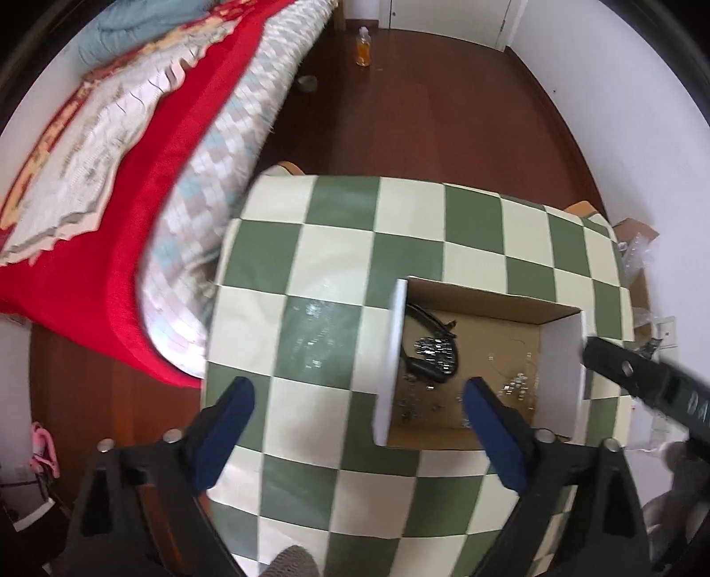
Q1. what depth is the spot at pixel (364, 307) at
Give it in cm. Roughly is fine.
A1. ~26 cm.

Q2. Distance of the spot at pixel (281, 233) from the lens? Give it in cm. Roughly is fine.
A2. ~28 cm.

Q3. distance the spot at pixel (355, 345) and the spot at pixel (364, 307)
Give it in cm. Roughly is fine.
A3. ~4 cm.

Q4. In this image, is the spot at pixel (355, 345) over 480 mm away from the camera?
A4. No.

